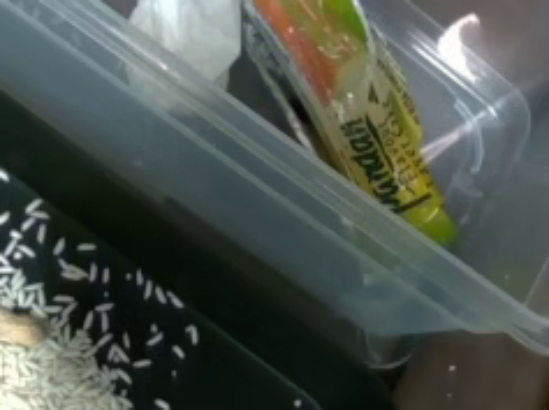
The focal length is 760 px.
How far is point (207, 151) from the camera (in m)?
0.207
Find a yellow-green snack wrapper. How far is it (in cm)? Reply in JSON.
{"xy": [320, 52], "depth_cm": 27.6}
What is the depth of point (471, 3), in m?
0.285
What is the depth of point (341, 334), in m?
0.276
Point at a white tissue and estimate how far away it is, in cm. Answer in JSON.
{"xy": [186, 12], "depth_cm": 25.1}
